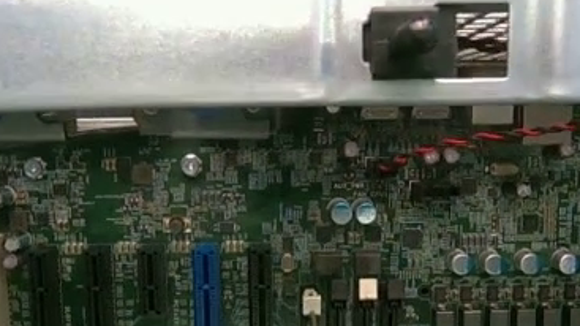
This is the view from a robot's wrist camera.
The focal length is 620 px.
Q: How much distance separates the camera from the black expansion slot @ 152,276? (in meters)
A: 0.230
